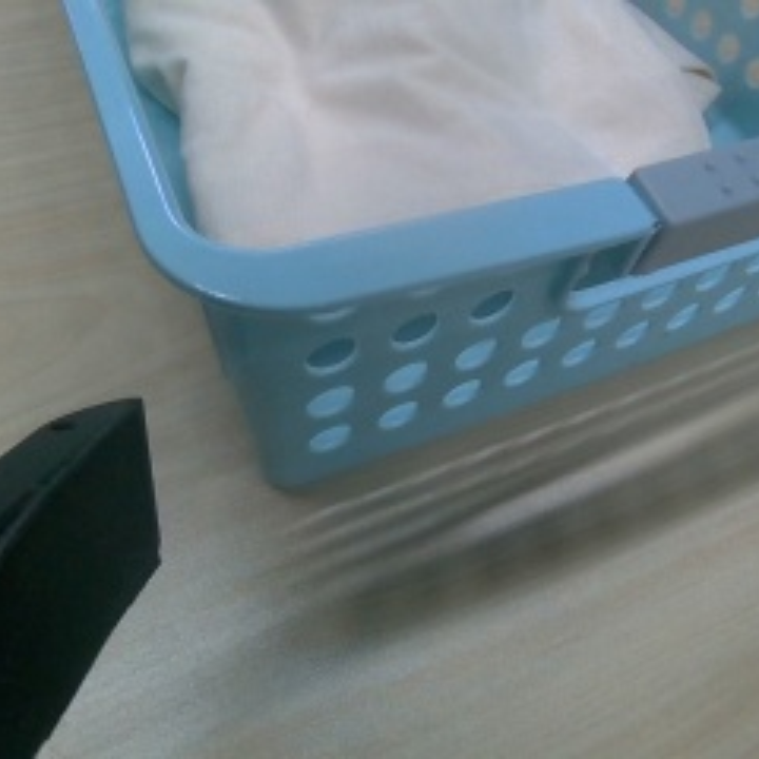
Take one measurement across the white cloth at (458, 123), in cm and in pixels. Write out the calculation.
Physical size ≈ 16.1 cm
Edges: (181, 123), (700, 123)
Size in pixels = 700 − 181 = 519 px
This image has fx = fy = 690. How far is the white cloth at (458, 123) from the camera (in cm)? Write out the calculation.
Distance = focal length × physical size / size in pixels = 690 × 16.1 / 519 = 21.4 cm
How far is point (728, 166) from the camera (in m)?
0.102
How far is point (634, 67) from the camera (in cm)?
22.8
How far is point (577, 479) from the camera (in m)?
0.166
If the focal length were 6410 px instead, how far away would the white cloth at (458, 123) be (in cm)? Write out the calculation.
Distance = focal length × physical size / size in pixels = 6410 × 16.1 / 519 = 198.8 cm
